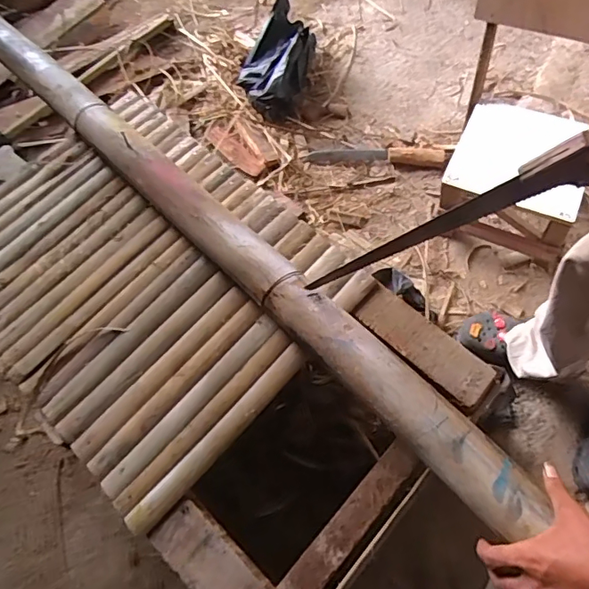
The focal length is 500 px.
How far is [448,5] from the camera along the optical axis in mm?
1528

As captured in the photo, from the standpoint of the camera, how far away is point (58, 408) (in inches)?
28.39

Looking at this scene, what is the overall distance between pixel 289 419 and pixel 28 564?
21.58 inches

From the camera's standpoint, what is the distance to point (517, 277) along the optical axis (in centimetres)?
115.6

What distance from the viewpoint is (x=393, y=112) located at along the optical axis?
140.3 cm

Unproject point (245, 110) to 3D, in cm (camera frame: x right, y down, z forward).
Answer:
(-13.8, -54.0, 144.4)

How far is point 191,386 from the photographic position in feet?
2.28

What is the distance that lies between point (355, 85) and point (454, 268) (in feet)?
2.17

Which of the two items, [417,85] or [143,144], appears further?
[417,85]

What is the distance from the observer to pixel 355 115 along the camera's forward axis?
140.9 centimetres

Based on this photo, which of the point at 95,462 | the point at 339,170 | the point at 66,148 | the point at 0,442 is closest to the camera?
the point at 95,462

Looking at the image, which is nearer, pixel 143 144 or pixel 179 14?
pixel 143 144

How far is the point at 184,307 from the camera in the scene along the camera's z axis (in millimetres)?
734

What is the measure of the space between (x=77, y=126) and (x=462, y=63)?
1154 mm

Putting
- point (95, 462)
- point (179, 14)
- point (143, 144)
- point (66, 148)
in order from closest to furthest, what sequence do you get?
1. point (95, 462)
2. point (143, 144)
3. point (66, 148)
4. point (179, 14)

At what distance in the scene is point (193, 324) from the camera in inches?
28.64

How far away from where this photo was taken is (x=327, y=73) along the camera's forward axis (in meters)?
1.47

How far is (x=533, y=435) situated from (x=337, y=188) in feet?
2.46

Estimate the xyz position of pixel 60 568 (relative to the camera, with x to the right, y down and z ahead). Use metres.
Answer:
(-0.424, 0.500, 1.108)

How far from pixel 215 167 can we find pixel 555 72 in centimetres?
116.1

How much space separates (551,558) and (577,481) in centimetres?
60.5

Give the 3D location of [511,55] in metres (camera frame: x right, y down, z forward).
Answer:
(0.676, -0.745, 1.407)
